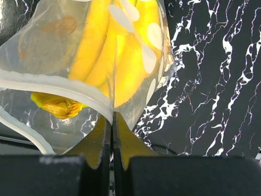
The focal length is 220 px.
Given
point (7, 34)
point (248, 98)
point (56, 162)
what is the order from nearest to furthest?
point (56, 162), point (7, 34), point (248, 98)

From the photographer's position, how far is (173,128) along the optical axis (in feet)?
1.460

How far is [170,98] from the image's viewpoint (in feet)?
1.376

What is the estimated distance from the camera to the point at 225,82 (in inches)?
17.03

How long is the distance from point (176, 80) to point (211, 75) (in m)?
0.069

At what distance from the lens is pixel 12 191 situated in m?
0.031

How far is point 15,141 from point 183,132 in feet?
1.039

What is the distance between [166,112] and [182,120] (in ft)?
0.128

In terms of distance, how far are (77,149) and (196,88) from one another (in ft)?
1.209

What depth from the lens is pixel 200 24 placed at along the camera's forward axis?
1.251 feet

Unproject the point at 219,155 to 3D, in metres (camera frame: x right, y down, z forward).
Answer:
(0.188, 0.120, 0.492)

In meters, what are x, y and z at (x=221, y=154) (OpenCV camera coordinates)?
(0.192, 0.118, 0.493)

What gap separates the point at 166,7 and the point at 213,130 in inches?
10.23

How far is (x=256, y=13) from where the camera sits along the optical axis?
396mm

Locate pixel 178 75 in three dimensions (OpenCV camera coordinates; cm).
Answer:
(8.5, -4.1, 40.6)

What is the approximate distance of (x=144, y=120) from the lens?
0.425 metres

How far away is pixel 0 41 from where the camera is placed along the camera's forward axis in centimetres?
32.3

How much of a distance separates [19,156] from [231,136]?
507 millimetres

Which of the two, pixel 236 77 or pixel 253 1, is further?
pixel 236 77

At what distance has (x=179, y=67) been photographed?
1.316 feet

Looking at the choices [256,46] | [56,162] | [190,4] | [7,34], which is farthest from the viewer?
[256,46]

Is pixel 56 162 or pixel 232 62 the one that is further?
pixel 232 62

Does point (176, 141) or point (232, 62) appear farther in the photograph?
point (176, 141)
